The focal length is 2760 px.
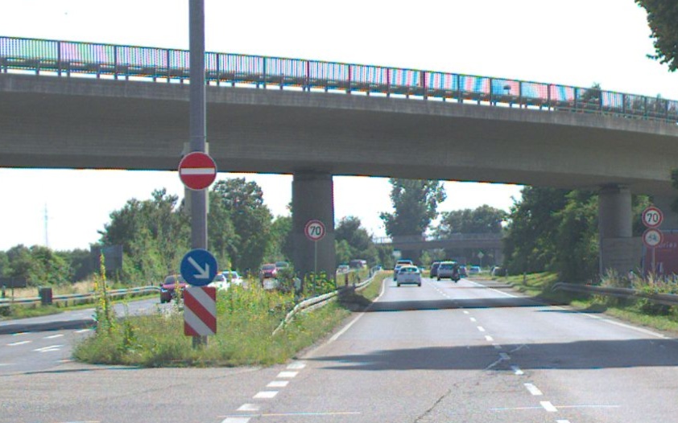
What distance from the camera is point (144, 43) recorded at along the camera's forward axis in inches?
3126

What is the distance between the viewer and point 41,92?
7725 centimetres

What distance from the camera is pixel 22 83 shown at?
245 feet

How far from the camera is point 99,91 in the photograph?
78.9 metres

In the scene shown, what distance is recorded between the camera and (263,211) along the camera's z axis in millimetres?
42979

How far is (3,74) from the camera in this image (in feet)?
244
